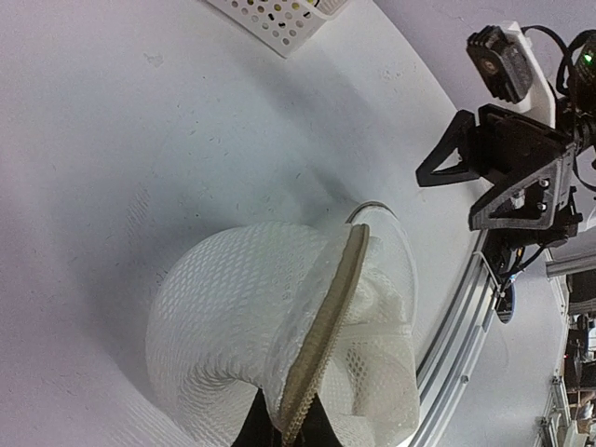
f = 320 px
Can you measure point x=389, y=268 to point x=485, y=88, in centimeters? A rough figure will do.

about 46 centimeters

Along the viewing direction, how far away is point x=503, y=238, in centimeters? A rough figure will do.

about 45 centimeters

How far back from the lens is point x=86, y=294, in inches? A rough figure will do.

about 7 inches

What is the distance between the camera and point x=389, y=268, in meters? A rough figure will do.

about 0.32 meters

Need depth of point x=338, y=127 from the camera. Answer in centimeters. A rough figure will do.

about 35 centimeters

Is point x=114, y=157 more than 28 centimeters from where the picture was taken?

no

